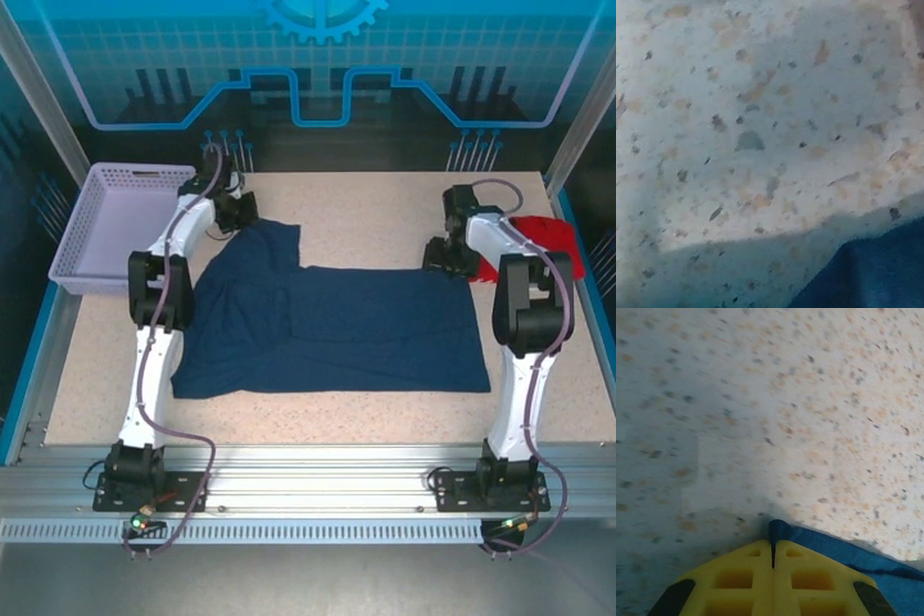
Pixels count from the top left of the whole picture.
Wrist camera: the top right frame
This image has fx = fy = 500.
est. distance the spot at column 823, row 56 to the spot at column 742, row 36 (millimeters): 16
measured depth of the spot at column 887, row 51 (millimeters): 93
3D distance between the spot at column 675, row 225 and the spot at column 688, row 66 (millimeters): 32
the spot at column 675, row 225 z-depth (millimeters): 103
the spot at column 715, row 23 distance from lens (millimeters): 95
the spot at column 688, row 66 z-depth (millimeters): 97
